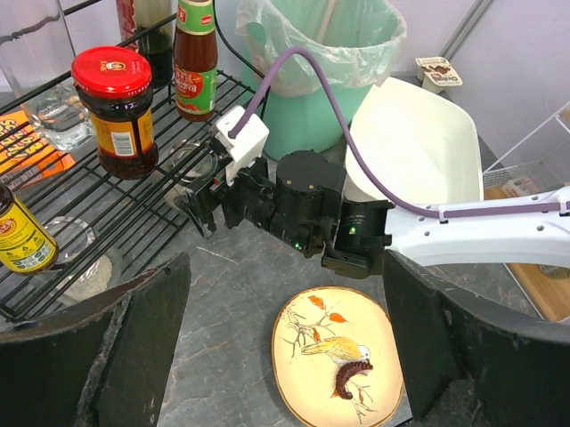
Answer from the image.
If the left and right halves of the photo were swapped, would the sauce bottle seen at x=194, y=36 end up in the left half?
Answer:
no
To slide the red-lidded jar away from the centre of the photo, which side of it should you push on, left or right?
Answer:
right
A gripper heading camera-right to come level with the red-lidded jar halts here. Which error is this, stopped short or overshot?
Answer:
overshot
